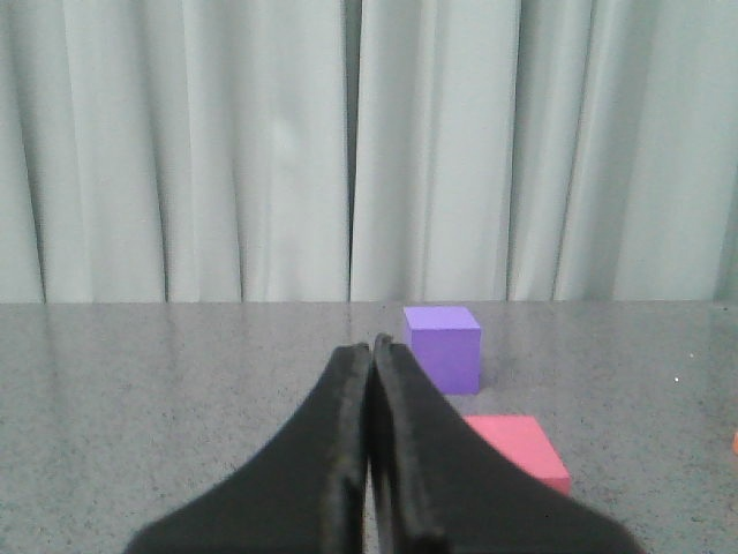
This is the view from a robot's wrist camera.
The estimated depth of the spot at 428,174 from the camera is 0.731 m.
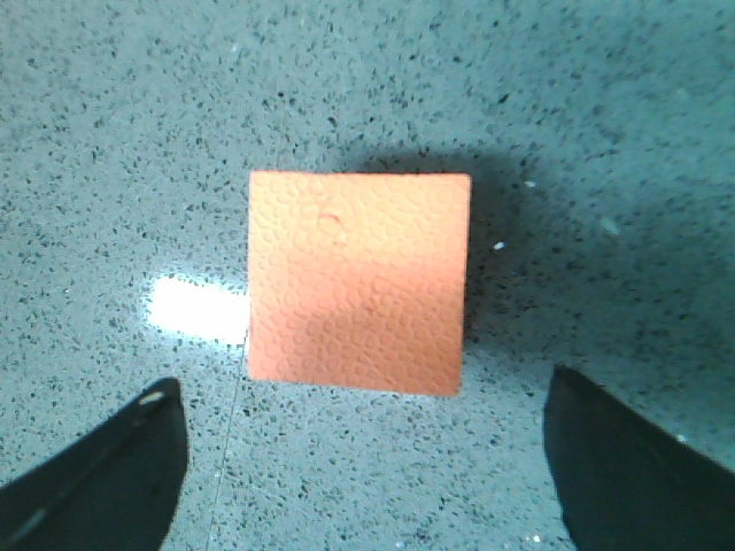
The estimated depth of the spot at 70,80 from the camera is 0.231 m.
